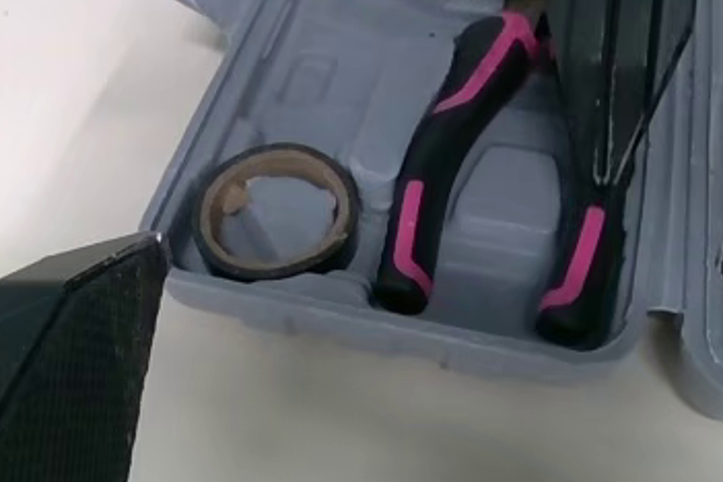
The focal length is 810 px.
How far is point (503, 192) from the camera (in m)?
0.21
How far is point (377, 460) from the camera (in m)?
0.18
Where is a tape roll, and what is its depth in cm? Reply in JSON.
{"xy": [221, 198], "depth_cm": 21.5}
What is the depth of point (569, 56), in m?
0.18
